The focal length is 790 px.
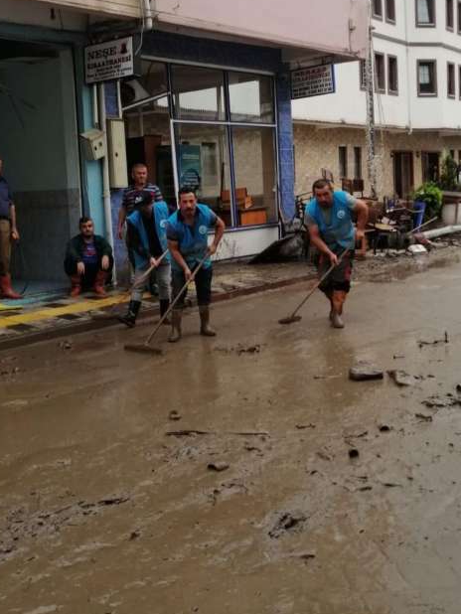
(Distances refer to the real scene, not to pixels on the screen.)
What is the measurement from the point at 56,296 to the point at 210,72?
5.16 meters

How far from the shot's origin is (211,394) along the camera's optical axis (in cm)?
606

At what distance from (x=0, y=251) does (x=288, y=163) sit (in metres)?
6.76

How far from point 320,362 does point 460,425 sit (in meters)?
2.04

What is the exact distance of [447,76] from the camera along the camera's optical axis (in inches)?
1182

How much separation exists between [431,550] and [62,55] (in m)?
9.47

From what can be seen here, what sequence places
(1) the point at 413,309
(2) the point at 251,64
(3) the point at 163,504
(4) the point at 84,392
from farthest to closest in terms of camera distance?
(2) the point at 251,64, (1) the point at 413,309, (4) the point at 84,392, (3) the point at 163,504

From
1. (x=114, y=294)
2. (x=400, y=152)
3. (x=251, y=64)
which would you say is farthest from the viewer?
(x=400, y=152)

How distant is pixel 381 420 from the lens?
5.15 meters

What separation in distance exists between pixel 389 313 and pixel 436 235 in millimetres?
9960

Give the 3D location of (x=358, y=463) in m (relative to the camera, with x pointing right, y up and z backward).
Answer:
(0.70, -0.86, -4.42)

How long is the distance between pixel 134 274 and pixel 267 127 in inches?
261

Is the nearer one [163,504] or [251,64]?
[163,504]

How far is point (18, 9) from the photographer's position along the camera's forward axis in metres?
9.96

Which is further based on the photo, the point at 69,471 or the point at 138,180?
the point at 138,180

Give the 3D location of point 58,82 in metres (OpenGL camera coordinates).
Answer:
(-2.48, 3.22, -11.22)

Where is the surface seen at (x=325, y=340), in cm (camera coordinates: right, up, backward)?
(94, -32, -784)

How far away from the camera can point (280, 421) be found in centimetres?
527

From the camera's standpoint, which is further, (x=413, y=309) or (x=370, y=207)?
(x=370, y=207)

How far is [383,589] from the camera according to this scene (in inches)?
122

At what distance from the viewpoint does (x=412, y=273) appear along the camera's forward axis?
42.7ft

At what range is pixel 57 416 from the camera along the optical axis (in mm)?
5712

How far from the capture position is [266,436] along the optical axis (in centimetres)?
498
